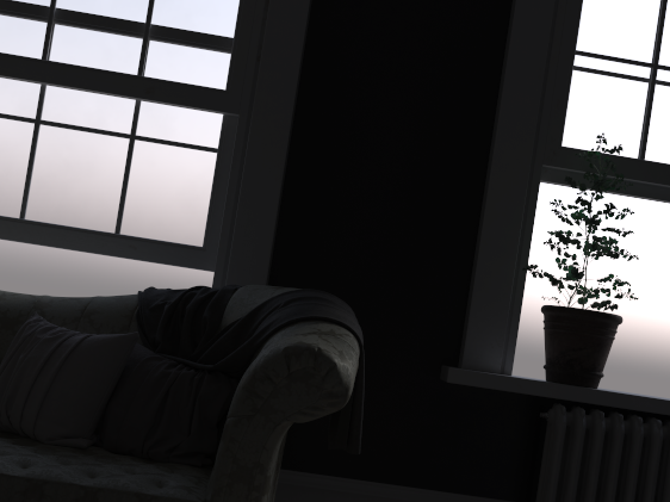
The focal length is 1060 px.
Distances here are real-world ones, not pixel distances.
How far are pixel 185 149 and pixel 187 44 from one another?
1.55 feet

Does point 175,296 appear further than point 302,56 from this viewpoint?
No

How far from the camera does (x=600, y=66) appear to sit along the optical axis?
4.94 metres

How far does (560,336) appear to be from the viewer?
15.2 feet

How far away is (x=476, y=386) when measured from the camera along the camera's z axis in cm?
490

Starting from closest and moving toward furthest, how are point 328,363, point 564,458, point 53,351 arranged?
point 328,363, point 53,351, point 564,458

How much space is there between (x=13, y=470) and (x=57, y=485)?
0.51 ft

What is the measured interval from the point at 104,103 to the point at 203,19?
0.59 metres

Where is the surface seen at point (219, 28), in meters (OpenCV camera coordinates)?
(-0.52, -1.01, 4.94)

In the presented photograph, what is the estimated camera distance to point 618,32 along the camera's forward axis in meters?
4.95

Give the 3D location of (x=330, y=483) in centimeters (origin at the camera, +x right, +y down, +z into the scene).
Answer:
(-2, 107, 485)

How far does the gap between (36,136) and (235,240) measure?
1025 millimetres

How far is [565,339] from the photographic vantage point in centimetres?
463

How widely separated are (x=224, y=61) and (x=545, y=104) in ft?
4.88

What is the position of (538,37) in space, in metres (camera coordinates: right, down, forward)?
(0.94, -0.98, 4.89)

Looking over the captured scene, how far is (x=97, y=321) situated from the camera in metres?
4.26

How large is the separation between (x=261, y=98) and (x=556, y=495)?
2.20 metres

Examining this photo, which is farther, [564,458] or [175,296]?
[564,458]

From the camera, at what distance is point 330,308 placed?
372cm

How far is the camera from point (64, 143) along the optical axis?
4.96 m

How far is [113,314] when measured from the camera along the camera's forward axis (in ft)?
14.0

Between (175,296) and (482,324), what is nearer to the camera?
(175,296)

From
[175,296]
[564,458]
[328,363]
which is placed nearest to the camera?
[328,363]
